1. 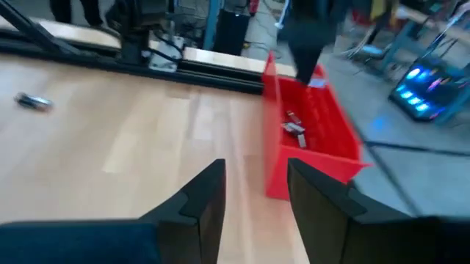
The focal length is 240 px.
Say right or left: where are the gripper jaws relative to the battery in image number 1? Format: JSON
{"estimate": "right"}

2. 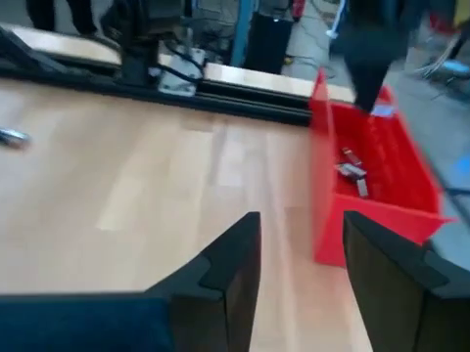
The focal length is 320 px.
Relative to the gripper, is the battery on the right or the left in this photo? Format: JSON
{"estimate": "left"}

